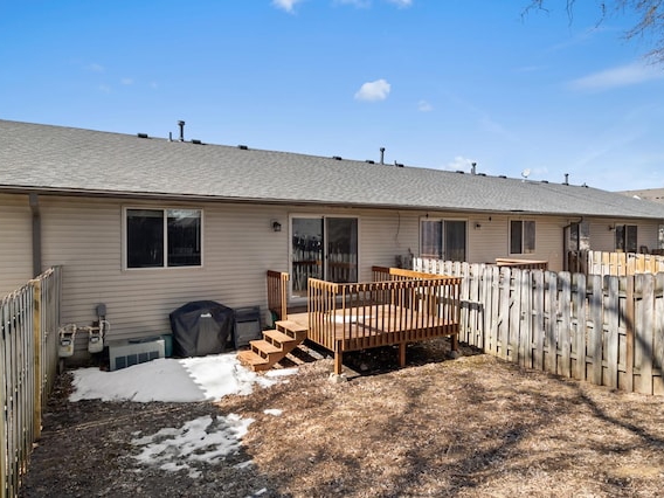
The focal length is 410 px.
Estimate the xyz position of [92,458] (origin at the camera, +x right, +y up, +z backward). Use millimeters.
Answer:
(-2166, -1902, -3767)

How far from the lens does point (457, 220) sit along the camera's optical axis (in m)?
11.2

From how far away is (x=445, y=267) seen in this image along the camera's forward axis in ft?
26.6

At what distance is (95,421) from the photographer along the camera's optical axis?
4609 millimetres

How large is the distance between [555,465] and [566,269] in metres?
11.6

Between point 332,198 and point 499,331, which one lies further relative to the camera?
point 332,198

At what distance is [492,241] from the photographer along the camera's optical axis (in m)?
11.8

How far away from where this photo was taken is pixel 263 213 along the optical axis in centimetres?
837

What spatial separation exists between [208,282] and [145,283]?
1.09m

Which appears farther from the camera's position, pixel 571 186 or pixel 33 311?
pixel 571 186

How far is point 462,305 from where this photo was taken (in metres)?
7.54

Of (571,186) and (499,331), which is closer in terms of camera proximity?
(499,331)

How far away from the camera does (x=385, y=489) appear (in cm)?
302

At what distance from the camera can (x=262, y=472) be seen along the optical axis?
337 cm

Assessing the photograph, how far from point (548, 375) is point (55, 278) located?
7.05 metres

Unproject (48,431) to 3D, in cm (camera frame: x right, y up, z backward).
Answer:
(-295, -190, -434)

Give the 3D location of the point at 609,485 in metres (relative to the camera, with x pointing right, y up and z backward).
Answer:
(1.96, -1.67, -2.84)

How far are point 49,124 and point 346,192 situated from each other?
295 inches

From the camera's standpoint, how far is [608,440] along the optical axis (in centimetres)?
358

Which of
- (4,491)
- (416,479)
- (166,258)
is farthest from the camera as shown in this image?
(166,258)

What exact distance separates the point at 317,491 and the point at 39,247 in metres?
5.77

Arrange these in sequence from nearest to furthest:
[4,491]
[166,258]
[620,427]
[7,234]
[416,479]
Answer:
[4,491], [416,479], [620,427], [7,234], [166,258]

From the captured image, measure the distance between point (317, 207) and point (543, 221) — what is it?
26.5 feet
